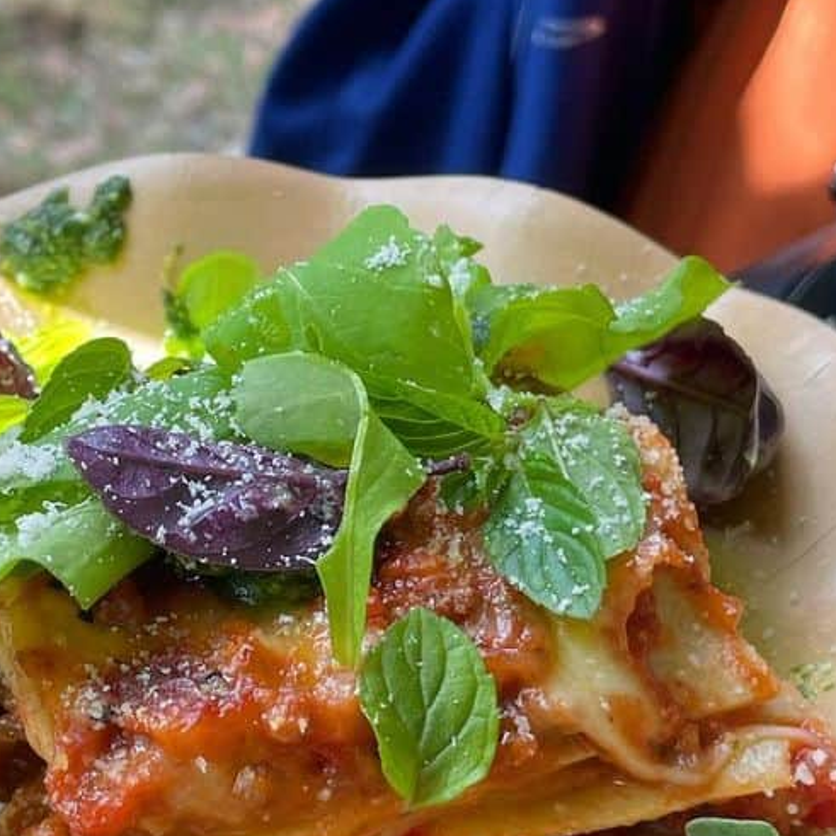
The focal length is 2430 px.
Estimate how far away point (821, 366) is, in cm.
38.0
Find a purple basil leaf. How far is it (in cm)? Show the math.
Pixel: (211, 498)
Edge pixels: (65, 450), (337, 530)
Apparent size = √((337 - 65)² + (530 - 450)²) = 284 px
Physical size ≈ 3.9 cm
Distance from the camera = focal length · physical size / apparent size = 2430 · 3.9 / 284 = 33.4 cm
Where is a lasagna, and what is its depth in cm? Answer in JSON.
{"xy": [290, 799], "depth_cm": 32.9}
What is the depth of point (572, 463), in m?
0.34
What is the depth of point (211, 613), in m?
0.34
